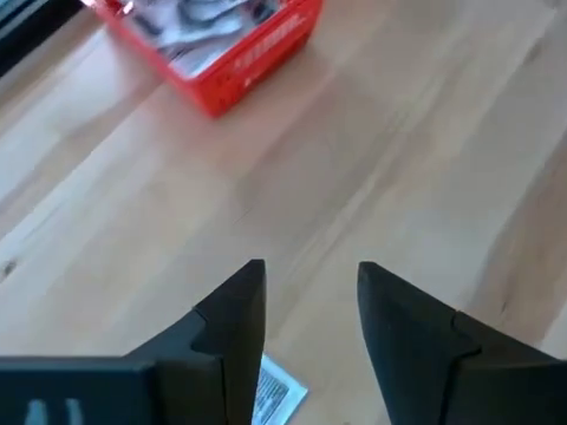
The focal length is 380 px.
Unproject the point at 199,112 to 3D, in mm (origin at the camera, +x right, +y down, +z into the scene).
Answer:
(-52, -62, 237)

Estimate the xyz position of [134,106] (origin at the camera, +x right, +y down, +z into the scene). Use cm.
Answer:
(-9.4, -6.7, 24.1)

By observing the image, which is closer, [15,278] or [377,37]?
[15,278]

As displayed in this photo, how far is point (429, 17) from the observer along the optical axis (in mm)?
258

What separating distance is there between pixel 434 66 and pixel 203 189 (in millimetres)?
164

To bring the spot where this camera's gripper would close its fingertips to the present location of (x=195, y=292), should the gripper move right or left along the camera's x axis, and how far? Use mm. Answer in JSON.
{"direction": "left", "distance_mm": 56}

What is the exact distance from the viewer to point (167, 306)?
19.7cm

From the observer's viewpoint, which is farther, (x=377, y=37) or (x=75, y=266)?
(x=377, y=37)

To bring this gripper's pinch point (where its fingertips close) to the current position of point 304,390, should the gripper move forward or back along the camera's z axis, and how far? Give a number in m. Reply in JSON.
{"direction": "forward", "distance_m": 0.072}

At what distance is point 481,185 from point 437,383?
17.8 centimetres

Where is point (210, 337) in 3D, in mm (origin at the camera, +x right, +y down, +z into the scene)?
(-12, 21, 63)

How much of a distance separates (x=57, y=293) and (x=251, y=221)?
0.361 ft

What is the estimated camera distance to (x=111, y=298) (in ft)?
0.655

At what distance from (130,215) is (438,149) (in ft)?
0.595

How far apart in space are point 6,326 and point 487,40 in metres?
0.331

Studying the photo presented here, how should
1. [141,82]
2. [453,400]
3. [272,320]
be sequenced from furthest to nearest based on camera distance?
[141,82] → [272,320] → [453,400]

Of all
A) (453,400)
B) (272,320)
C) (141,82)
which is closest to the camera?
(453,400)

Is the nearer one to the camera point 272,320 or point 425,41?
point 272,320

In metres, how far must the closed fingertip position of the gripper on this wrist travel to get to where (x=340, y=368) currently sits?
0.094

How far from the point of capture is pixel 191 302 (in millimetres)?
197

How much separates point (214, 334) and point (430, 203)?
0.176 metres

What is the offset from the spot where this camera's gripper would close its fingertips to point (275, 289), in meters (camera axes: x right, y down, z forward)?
(-0.014, 0.020, 0.089)

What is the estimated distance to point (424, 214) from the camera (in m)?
0.209

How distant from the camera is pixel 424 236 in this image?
8.07 inches

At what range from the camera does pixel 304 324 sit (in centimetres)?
19.1

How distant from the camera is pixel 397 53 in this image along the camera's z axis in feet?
0.814

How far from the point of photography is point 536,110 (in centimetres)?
23.0
